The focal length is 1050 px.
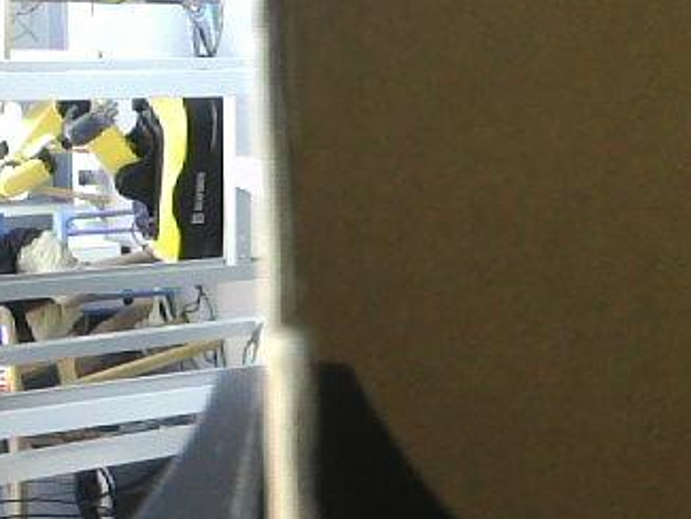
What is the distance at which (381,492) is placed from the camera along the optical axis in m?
0.090

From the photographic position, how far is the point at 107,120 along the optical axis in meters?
4.541

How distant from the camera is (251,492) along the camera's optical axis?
9.1 cm

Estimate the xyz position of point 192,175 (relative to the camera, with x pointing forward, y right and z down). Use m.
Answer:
(4.248, -0.625, -0.342)

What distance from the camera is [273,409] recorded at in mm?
105

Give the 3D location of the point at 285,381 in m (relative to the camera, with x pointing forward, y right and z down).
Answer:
(0.112, -0.006, 0.013)

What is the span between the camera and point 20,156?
4.436m

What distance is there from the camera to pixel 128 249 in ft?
16.538

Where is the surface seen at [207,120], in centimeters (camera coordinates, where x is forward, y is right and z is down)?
(418.1, -55.6, -56.1)

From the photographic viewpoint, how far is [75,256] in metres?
4.986

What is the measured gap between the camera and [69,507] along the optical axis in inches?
127.08

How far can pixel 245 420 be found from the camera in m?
0.103
